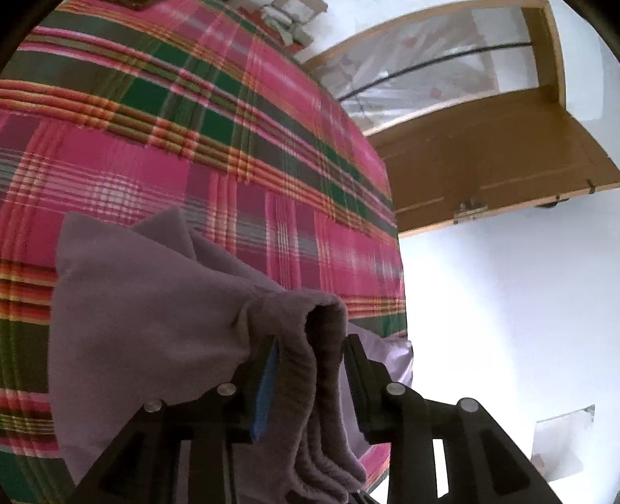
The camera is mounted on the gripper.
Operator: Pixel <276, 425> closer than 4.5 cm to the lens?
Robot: no
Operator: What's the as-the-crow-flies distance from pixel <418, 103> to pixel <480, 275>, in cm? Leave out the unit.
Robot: 134.4
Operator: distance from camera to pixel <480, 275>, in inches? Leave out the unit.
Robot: 45.0
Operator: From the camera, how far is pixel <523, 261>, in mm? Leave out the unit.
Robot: 981
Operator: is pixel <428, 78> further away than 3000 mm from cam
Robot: no
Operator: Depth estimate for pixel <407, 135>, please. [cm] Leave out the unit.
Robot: 158.6
